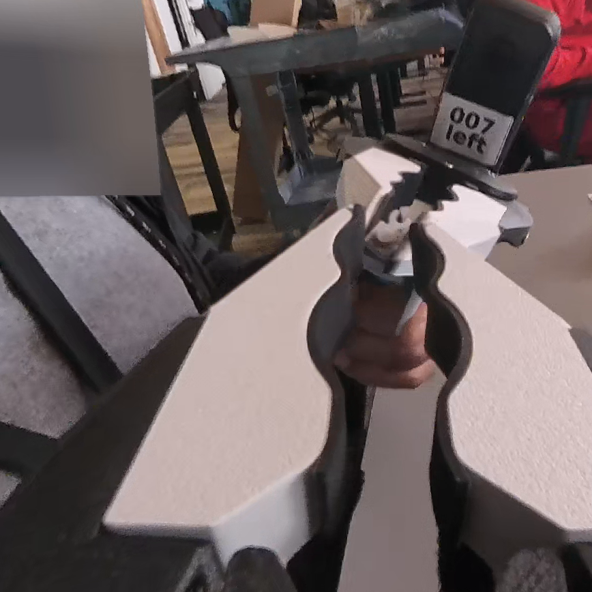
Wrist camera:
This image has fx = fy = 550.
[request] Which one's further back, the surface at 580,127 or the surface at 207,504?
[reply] the surface at 580,127
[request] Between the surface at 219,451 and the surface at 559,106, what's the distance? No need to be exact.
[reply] 138 centimetres
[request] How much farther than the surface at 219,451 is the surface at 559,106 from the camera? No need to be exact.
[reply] 113 centimetres
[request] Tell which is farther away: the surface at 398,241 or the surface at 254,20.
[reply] the surface at 254,20
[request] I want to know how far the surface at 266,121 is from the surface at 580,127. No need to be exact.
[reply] 190 centimetres
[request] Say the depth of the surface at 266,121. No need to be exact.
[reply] 281 centimetres
